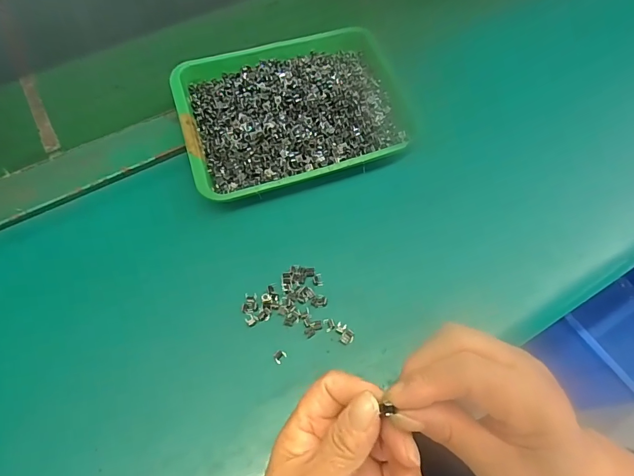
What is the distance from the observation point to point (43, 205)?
355 millimetres

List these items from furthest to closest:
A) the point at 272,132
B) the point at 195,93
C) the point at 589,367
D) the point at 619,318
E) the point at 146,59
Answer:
the point at 619,318, the point at 589,367, the point at 146,59, the point at 195,93, the point at 272,132

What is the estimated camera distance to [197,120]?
38.2cm

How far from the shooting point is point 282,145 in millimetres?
355

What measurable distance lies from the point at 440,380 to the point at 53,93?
481mm

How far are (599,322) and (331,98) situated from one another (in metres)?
1.027

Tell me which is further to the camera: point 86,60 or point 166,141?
point 86,60

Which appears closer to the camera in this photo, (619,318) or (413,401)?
(413,401)

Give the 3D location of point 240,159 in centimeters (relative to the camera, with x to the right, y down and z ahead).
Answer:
(-6.8, -7.0, 35.5)

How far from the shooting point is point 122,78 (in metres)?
0.469

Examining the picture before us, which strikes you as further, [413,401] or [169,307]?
[169,307]

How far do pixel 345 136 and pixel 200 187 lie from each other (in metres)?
0.137

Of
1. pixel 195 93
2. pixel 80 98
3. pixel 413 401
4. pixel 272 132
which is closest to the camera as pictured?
pixel 413 401

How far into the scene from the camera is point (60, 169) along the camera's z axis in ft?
1.210

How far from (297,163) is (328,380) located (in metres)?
0.195

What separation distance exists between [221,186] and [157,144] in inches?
3.55

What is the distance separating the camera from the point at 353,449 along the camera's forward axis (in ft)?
0.645

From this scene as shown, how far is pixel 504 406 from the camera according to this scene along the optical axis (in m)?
0.182

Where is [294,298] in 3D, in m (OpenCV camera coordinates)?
(-0.017, 0.047, 0.308)

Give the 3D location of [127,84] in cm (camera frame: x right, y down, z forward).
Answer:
(-22.3, -18.1, 46.8)

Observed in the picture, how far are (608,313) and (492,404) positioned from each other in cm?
109.9

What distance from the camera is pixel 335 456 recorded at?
197 millimetres

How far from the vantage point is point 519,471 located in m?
0.191
